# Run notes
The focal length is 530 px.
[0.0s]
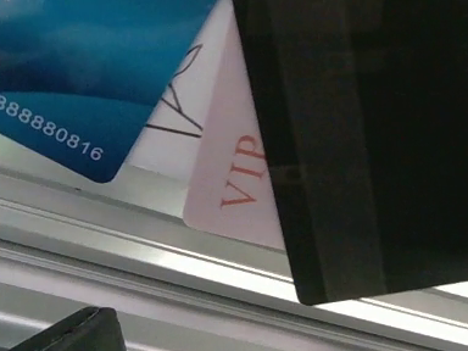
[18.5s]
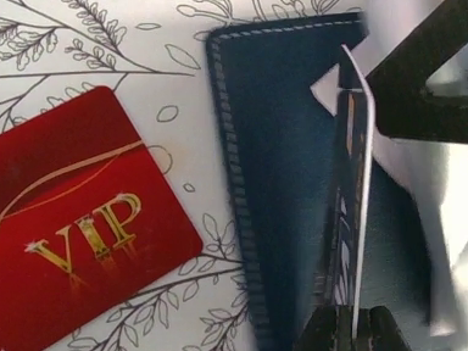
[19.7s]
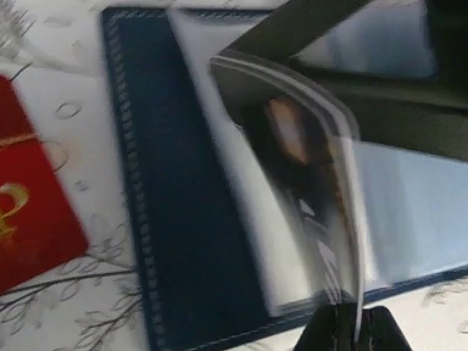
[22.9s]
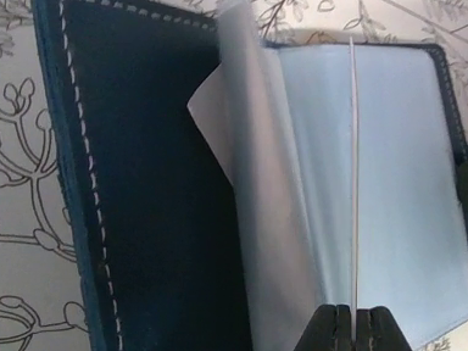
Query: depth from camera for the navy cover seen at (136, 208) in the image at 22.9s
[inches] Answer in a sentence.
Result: Seen from the camera, the navy cover seen at (136, 208) in the image at 22.9s lies at a depth of 5.0 in.
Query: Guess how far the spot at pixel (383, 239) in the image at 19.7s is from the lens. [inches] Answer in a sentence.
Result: The spot at pixel (383, 239) in the image at 19.7s appears at a camera distance of 6.8 in.
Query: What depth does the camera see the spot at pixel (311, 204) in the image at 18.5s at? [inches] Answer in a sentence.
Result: Looking through the camera, the spot at pixel (311, 204) in the image at 18.5s is about 6.0 in away.
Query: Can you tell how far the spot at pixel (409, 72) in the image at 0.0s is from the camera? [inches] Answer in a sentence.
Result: From the lens, the spot at pixel (409, 72) in the image at 0.0s is about 3.5 in away.
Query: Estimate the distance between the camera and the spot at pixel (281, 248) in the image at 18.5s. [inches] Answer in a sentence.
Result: From where the picture was taken, the spot at pixel (281, 248) in the image at 18.5s is about 5.9 in away.
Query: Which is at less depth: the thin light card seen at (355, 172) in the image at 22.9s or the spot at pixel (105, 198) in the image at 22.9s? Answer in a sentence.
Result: When the thin light card seen at (355, 172) in the image at 22.9s and the spot at pixel (105, 198) in the image at 22.9s are compared by distance to the camera, the closer is the spot at pixel (105, 198) in the image at 22.9s.
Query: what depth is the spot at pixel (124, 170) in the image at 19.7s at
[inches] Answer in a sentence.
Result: The z-distance from the camera to the spot at pixel (124, 170) in the image at 19.7s is 6.3 in.
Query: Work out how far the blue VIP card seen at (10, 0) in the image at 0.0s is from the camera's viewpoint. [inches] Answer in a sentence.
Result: The estimated depth of the blue VIP card seen at (10, 0) in the image at 0.0s from the camera is 3.7 in.
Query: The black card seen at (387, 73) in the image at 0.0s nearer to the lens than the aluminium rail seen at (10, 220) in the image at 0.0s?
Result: Yes
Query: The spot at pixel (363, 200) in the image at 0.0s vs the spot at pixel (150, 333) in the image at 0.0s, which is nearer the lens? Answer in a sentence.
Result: Looking at the spot at pixel (363, 200) in the image at 0.0s and the spot at pixel (150, 333) in the image at 0.0s, the camera sits closer to the spot at pixel (363, 200) in the image at 0.0s.
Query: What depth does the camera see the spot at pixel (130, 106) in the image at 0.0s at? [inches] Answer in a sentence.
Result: Seen from the camera, the spot at pixel (130, 106) in the image at 0.0s lies at a depth of 3.9 in.
